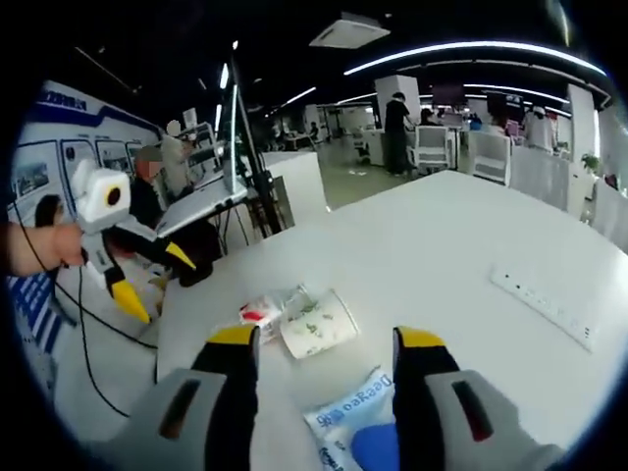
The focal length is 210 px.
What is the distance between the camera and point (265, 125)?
4.72 m

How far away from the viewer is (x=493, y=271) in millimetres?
278

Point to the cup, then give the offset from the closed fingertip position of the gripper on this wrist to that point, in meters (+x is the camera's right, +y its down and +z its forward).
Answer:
[319,323], offset (-0.015, 0.040, 0.089)

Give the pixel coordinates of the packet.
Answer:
(358,422)

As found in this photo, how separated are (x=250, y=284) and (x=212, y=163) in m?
4.24

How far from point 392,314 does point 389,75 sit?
243.45 inches

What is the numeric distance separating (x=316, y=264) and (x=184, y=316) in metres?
0.29

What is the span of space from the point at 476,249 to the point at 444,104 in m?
3.51

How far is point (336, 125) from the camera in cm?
492.4

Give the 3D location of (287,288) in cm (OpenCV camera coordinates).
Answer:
(-6.4, 9.1, 35.8)

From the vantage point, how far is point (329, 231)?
0.51 metres

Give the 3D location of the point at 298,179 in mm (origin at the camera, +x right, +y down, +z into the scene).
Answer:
(-228, -565, 1901)

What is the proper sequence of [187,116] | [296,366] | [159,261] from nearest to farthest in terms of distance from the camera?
[159,261], [296,366], [187,116]

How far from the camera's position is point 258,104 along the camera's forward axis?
14.396 feet

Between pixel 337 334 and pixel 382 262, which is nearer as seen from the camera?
pixel 337 334

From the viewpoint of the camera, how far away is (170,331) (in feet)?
0.95

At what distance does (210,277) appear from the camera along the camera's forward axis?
0.42m

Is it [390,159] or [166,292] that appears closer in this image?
[166,292]

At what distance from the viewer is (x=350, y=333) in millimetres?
217
